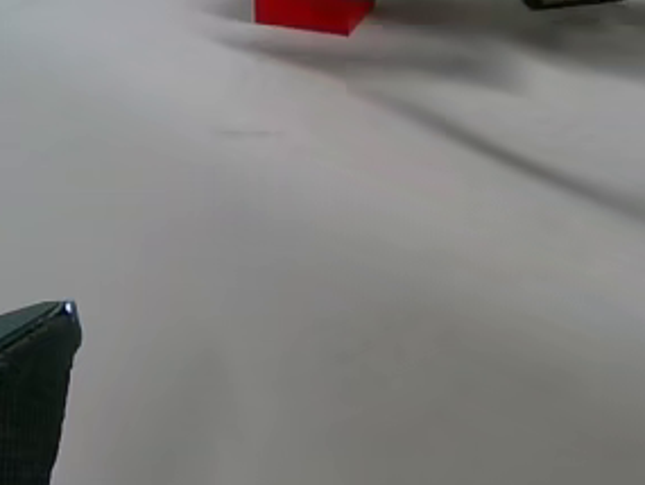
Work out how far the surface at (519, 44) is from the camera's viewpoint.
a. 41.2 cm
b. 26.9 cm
b.
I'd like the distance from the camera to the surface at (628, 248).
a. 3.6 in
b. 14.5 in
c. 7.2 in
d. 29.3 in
c.
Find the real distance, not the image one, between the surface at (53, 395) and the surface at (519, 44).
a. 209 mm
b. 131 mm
a.
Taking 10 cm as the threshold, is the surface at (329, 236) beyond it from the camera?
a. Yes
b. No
a.
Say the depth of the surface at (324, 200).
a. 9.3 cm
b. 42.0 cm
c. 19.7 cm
c.
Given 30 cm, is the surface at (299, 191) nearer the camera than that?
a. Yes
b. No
a.
